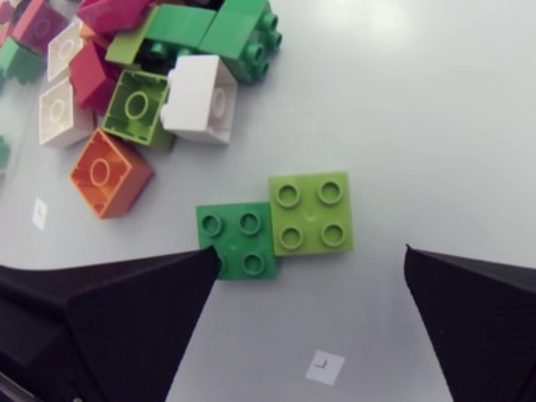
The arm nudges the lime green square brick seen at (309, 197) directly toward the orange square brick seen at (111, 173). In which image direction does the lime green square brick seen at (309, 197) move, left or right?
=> Left.
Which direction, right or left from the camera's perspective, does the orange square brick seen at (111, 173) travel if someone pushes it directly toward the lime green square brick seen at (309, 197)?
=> Right.
